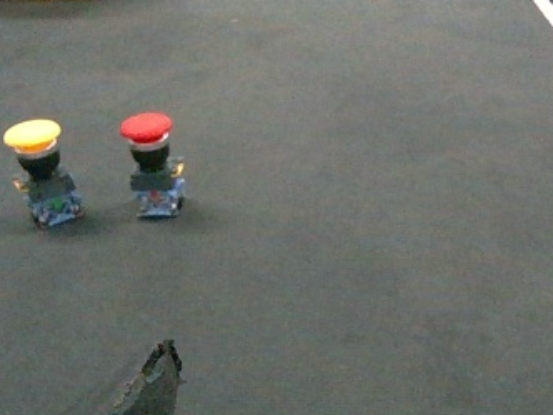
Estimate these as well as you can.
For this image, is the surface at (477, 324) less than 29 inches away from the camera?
Yes.

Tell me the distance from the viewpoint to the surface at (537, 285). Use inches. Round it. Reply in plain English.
The camera is 18 inches from the surface at (537, 285).

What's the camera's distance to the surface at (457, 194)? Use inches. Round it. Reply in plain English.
The camera is 22 inches from the surface at (457, 194).

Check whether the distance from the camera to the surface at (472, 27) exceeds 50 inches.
No.

